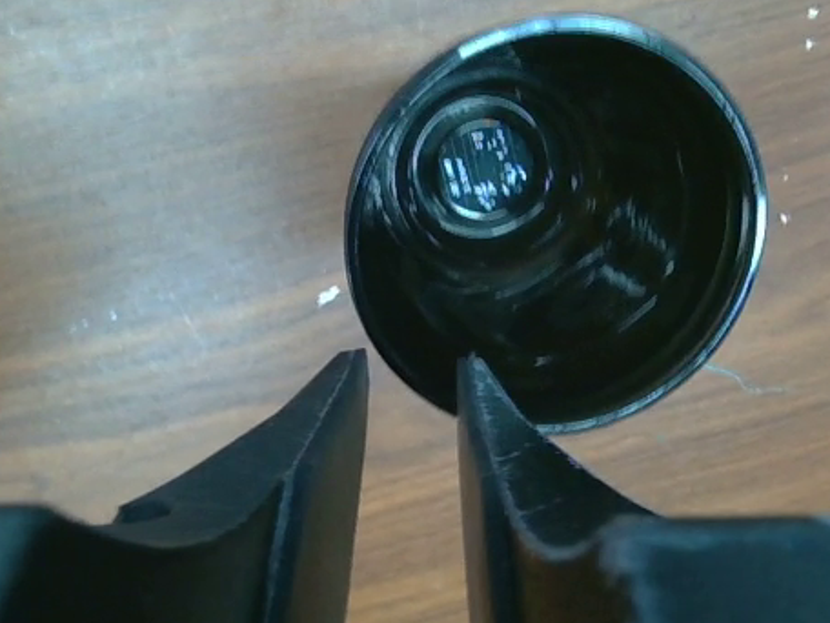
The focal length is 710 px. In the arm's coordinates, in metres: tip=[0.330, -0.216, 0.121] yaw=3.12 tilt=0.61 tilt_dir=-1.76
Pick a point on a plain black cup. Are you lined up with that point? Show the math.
Plain black cup: pixel (557, 208)
Spot straight below the gripper: (410, 367)
Offset right in the picture ≈ 0.049 m
Offset up in the picture ≈ 0.022 m
Picture right, in the arm's axes = (cos(yaw), sin(yaw)) = (cos(3.12), sin(3.12)) = (-1.000, 0.022)
Picture up, in the arm's axes = (-sin(yaw), cos(yaw)) = (-0.022, -1.000)
Move = offset right × picture right + offset up × picture up = 0.049 × (-1.000, 0.022) + 0.022 × (-0.022, -1.000) = (-0.049, -0.021) m
Target = tip + move = (0.330, -0.216) + (-0.049, -0.021) = (0.281, -0.237) m
Length of the move = √((-0.049)² + (-0.021)²) = 0.053 m
Lined up (within 0.02 m)? 0.053 ≥ 0.02, so no
